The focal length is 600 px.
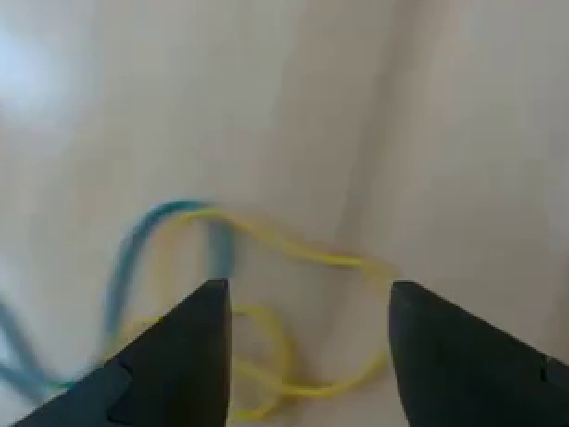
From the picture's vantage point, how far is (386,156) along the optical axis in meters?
0.16

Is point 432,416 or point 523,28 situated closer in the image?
point 432,416

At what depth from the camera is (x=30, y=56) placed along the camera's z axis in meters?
0.21

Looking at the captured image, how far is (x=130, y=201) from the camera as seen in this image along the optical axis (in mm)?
191

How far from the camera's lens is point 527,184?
0.490 feet

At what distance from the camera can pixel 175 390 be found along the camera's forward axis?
0.217 ft

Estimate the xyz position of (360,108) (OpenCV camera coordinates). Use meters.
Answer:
(0.021, -0.029, 0.166)

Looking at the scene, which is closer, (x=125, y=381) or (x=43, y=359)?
(x=125, y=381)

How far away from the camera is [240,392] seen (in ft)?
0.56

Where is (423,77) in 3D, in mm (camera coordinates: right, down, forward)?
(37, -36, 160)

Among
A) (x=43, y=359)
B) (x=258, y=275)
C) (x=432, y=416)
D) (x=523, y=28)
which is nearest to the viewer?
(x=432, y=416)

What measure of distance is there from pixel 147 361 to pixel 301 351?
0.321 feet

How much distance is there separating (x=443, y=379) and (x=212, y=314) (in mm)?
34

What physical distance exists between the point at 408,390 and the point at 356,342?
0.07 m

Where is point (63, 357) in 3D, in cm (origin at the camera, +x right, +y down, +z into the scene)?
(-7.3, 4.7, 19.6)

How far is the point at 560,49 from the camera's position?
14.9 centimetres

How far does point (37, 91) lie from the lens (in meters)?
0.21

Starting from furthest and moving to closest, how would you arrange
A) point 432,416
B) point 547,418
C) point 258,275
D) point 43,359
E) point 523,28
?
1. point 43,359
2. point 258,275
3. point 523,28
4. point 432,416
5. point 547,418

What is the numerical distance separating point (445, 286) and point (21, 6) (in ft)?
0.59

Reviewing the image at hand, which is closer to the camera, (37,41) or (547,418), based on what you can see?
(547,418)

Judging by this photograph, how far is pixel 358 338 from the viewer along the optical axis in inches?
6.35
